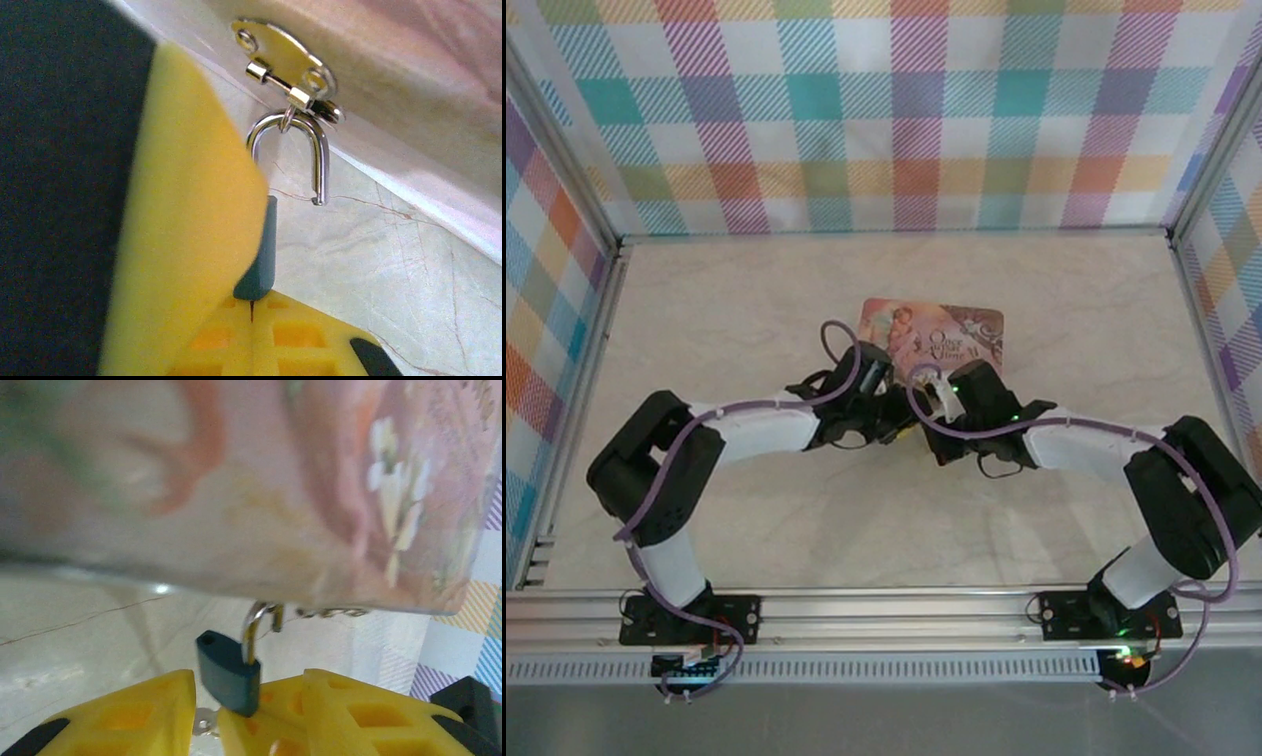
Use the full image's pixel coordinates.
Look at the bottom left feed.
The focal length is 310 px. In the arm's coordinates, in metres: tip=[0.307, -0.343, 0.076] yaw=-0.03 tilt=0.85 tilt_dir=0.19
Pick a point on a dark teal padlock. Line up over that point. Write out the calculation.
Dark teal padlock: at (227, 671)
Where the gripper would land: (234, 676)
Gap right in the image ~ -0.002 m
Gap up in the image ~ 0.002 m
Image right, in the arm's axes = (cos(yaw), sin(yaw)) = (cos(-0.03), sin(-0.03)) = (1.000, -0.030)
Image up, in the arm's axes = (-sin(yaw), cos(yaw)) = (0.030, 1.000)
Move = gap right * image right + gap up * image up = -0.002 * (1.000, -0.030) + 0.002 * (0.030, 1.000) = (-0.002, 0.002) m
Target = tip + move = (0.307, -0.343) + (-0.002, 0.002) = (0.305, -0.341) m
Length of the move = sqrt((-0.002)**2 + 0.002**2) = 0.003 m
Lined up to begin with (within 0.02 m)? 0.003 < 0.02, so yes
